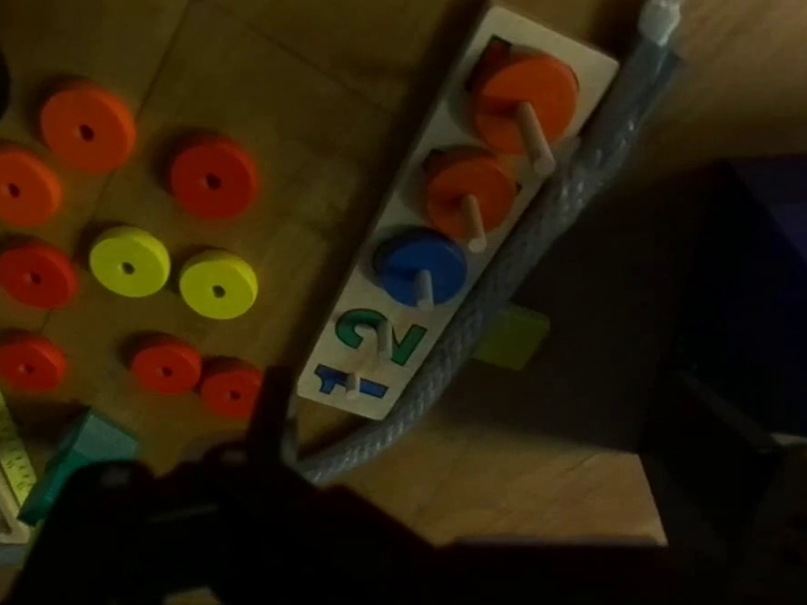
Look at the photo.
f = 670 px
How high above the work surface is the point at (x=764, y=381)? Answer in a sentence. The point at (x=764, y=381) is 8.0 cm above the work surface.
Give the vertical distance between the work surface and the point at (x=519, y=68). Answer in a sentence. Relative to the work surface, the height of the point at (x=519, y=68) is 2.3 cm.
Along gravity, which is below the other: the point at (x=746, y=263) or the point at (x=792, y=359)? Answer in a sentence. Of the point at (x=746, y=263) and the point at (x=792, y=359), the point at (x=746, y=263) is lower.
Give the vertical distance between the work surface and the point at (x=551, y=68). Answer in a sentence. Relative to the work surface, the height of the point at (x=551, y=68) is 2.4 cm.
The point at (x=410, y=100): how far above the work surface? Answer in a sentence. Relative to the work surface, the height of the point at (x=410, y=100) is 0.0 cm.
